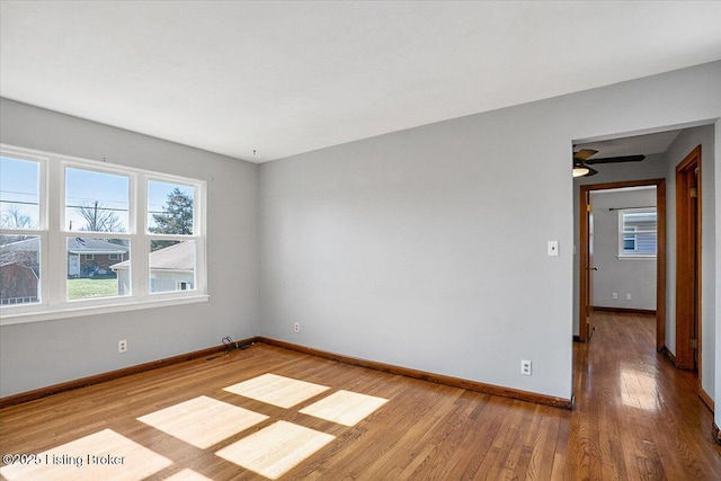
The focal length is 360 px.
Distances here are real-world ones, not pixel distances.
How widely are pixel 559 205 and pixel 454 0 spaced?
183 cm

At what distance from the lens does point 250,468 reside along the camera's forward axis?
2.10m

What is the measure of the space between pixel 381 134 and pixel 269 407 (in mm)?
2876

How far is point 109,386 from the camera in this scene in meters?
3.36

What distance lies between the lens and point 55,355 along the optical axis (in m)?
3.19

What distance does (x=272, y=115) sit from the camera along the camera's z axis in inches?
131

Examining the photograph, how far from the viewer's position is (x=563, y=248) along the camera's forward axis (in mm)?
2865

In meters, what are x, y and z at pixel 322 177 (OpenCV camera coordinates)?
(-0.47, -0.79, 4.44)

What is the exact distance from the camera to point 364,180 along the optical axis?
4051mm

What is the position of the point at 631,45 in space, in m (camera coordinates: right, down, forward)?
(1.66, -1.19, 2.18)

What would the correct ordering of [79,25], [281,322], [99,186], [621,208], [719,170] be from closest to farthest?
[79,25], [719,170], [99,186], [281,322], [621,208]

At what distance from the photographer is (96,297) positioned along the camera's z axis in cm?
354

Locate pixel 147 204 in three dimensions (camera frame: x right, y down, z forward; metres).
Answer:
(-2.37, -0.40, 3.96)

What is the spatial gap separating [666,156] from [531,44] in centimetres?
362

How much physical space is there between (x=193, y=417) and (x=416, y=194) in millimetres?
2764

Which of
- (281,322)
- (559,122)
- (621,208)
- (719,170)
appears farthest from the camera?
(621,208)

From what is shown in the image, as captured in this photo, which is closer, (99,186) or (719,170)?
(719,170)

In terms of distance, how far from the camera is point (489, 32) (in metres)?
2.05

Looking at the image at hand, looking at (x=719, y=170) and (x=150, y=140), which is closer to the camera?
(x=719, y=170)

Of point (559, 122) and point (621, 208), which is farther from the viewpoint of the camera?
point (621, 208)

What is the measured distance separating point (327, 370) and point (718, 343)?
322cm

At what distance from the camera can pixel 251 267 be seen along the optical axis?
503cm

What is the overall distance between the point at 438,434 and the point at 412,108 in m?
2.62
